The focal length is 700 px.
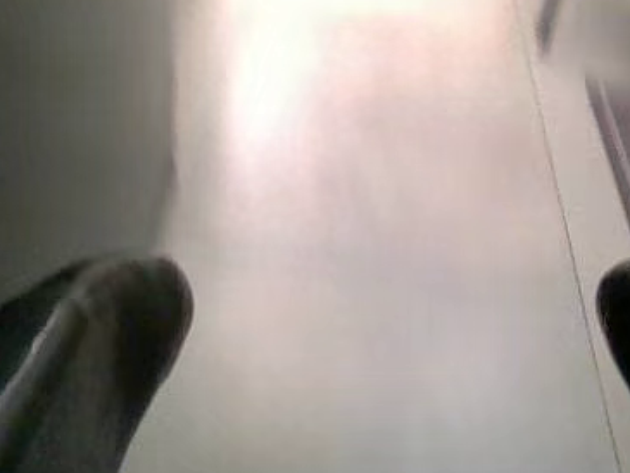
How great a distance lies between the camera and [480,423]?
85.1 centimetres

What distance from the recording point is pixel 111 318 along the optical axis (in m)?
0.084

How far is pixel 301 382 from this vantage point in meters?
0.849

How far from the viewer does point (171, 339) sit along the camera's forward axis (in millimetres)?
104

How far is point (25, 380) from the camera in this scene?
0.217 feet

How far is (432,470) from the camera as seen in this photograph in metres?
0.810

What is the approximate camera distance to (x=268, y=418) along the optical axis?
2.682ft

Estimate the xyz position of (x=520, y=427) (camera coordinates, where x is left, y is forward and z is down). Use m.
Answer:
(-0.251, 0.855, 0.232)

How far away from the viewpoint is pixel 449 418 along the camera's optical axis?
0.848m

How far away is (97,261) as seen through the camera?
8.8 cm
